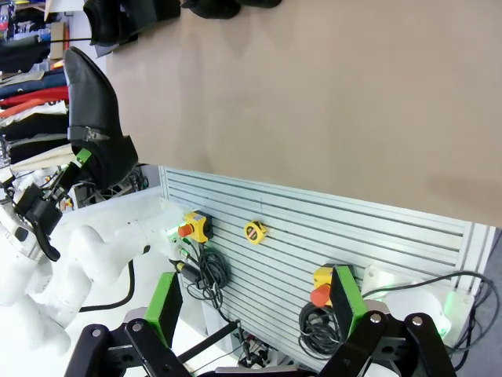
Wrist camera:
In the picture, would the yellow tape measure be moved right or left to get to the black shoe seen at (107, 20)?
Left
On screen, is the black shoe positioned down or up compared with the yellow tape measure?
Up
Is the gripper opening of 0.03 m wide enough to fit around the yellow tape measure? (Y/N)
N
